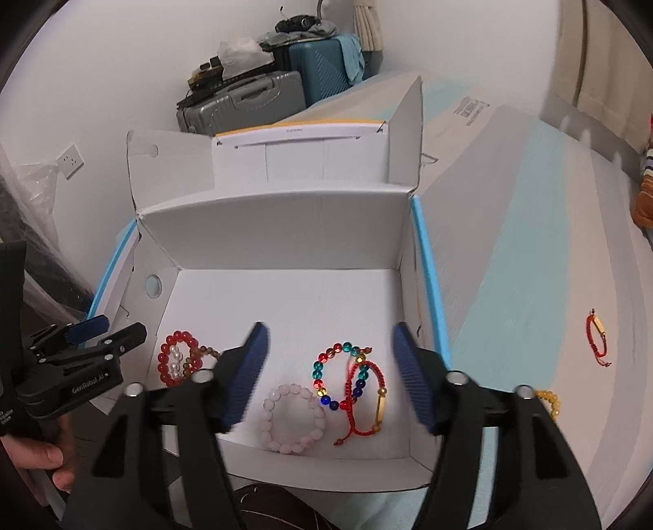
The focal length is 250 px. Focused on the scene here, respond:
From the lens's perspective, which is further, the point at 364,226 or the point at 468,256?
the point at 468,256

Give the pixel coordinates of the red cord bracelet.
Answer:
[598,338]

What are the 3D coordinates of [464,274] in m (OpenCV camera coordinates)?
(0.172, 0.012, 0.299)

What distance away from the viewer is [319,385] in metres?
0.232

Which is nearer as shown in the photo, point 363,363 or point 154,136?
point 363,363

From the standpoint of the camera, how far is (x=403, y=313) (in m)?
0.273

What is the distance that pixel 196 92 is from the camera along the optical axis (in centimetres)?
60.2

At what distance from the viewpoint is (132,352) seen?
22.8 centimetres

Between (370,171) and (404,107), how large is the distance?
168 millimetres

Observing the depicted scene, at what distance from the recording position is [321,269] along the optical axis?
320mm

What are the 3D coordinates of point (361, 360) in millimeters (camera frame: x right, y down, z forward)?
(29, 97, 243)

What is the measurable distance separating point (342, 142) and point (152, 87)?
0.797 m

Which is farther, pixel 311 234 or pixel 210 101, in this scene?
pixel 210 101

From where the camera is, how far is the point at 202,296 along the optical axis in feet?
1.023

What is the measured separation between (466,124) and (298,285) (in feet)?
2.452

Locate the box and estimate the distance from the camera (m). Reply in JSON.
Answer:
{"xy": [277, 215], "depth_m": 0.253}

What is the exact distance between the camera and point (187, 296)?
1.029 ft

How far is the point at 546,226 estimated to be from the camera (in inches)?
13.70

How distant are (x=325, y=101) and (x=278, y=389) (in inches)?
33.73
